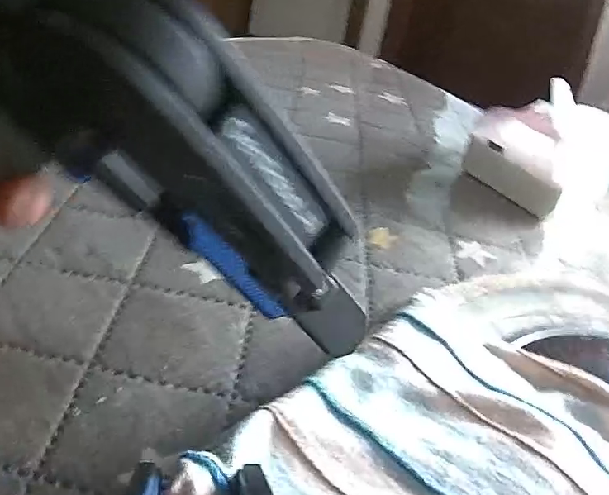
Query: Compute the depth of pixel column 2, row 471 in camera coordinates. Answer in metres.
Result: ~0.171 m.
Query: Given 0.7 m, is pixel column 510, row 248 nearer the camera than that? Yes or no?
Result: Yes.
